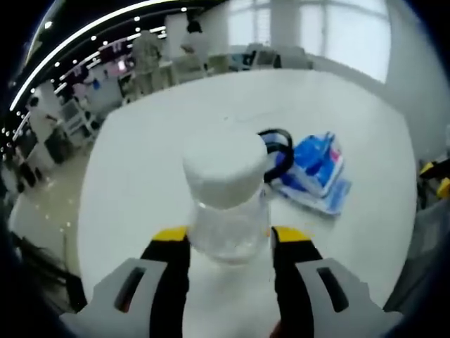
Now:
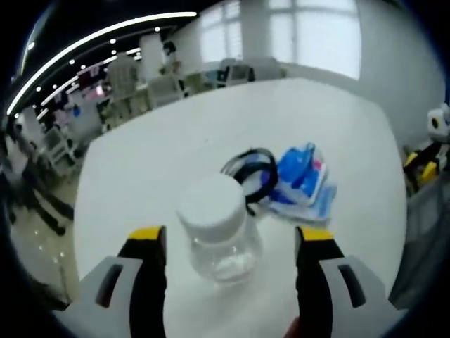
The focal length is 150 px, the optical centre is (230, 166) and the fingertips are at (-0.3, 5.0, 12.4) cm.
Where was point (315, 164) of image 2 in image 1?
[332, 154]
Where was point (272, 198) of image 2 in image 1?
[284, 182]
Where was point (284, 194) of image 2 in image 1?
[297, 180]
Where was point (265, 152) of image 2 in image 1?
[283, 133]
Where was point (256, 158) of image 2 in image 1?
[274, 138]
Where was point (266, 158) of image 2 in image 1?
[283, 139]
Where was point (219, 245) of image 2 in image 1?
[223, 212]
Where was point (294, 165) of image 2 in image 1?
[311, 151]
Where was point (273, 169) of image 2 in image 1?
[290, 152]
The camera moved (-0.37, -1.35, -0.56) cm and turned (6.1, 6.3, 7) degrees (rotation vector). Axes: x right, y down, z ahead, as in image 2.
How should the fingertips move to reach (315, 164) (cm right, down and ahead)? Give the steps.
In image 1: (332, 154)
Lens distortion: too large to triangulate
Estimated depth ≈ 29.8 cm
Right of the camera ≈ 19.1 cm
Down from the camera ≈ -0.5 cm
From the fingertips = (right, down, depth) − fingertips = (19.1, -0.5, 29.8) − (-0.3, 5.0, 12.4) = (19.4, -5.5, 17.4) cm
Between the fingers? no
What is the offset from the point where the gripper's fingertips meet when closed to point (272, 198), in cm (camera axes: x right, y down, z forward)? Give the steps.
In image 1: (284, 182)
Lens distortion: small
Corrected for the turn = (284, 182) rotated by (-6.1, -6.3, -7) degrees = (269, 192)
Shift in y = 192 − 198 = -6 px, too small to triangulate
Estimated depth ≈ 25.6 cm
Right of the camera ≈ 7.5 cm
Down from the camera ≈ 5.7 cm
From the fingertips = (right, down, depth) − fingertips = (7.5, 5.7, 25.6) − (-0.3, 5.0, 12.4) = (7.8, 0.7, 13.2) cm
Between the fingers? no
